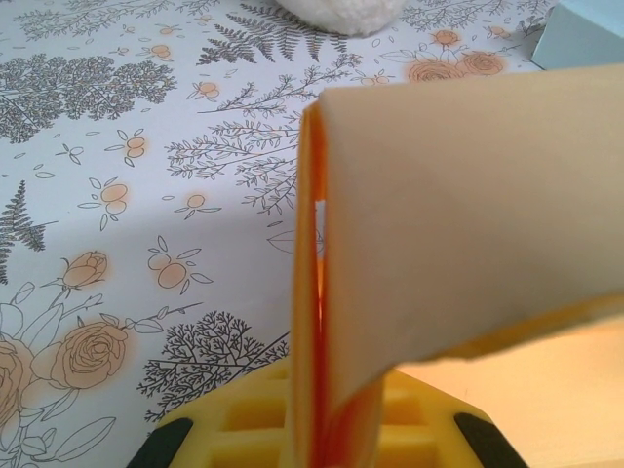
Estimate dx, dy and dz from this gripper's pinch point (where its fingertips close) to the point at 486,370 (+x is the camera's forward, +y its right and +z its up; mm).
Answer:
(35, 56, -12)

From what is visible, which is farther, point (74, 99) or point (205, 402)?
point (74, 99)

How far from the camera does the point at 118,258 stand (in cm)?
17.2

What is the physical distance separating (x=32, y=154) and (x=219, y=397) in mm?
208

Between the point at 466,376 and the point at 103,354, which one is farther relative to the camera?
the point at 103,354

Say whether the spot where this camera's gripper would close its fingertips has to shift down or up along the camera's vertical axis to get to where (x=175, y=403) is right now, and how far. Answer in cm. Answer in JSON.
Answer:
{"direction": "down", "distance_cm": 2.8}

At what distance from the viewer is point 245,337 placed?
153 mm

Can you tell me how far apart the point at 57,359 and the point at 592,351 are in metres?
0.199

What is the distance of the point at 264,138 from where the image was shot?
0.719ft

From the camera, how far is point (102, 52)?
0.264 meters

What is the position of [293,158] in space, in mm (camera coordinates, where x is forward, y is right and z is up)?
(212, -12, 42)

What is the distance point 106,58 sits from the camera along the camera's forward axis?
260mm

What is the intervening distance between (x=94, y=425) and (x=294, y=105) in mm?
192

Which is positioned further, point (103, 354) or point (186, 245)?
point (186, 245)

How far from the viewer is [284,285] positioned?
167mm

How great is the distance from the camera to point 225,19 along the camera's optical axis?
294 millimetres

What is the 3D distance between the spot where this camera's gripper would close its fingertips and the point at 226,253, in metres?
0.096

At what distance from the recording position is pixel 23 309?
0.515ft

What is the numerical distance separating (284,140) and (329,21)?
0.106 meters

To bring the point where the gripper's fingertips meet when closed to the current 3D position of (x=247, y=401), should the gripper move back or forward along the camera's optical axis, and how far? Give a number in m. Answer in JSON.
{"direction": "back", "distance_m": 0.024}

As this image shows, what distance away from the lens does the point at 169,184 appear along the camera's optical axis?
7.77 inches

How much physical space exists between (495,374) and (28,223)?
21.3cm

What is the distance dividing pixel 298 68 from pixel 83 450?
238 mm

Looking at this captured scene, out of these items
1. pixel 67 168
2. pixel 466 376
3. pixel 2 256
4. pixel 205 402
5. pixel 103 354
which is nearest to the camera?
pixel 205 402

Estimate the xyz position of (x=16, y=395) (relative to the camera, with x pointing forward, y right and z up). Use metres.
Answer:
(0.139, -0.110, -0.059)

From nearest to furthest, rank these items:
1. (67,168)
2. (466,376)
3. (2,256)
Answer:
(466,376), (2,256), (67,168)

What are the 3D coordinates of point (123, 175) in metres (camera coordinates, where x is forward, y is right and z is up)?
(0.200, -0.102, 0.031)
